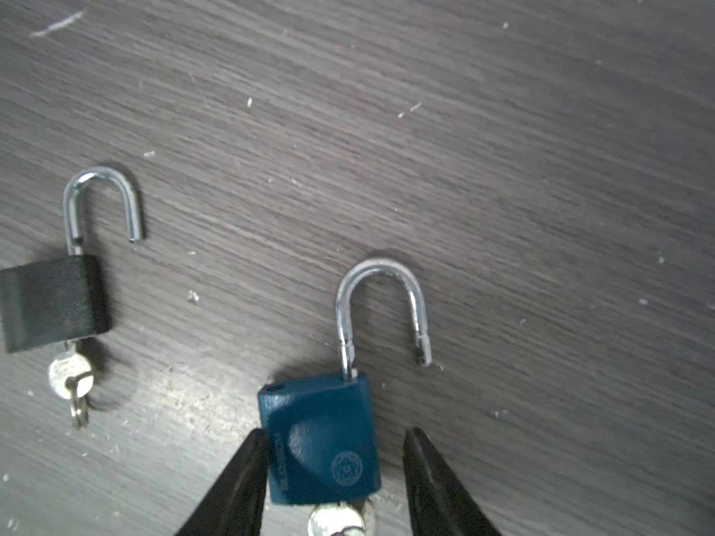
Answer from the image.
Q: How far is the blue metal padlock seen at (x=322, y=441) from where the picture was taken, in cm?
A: roughly 9.4 cm
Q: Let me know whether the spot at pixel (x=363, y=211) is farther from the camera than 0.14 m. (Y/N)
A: N
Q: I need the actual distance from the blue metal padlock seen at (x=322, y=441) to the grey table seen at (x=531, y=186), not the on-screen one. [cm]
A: roughly 10.7 cm
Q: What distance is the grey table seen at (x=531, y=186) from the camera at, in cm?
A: roughly 10.9 cm
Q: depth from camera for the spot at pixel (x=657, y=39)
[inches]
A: roughly 4.3 in
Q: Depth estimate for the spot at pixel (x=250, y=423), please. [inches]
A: roughly 4.3 in
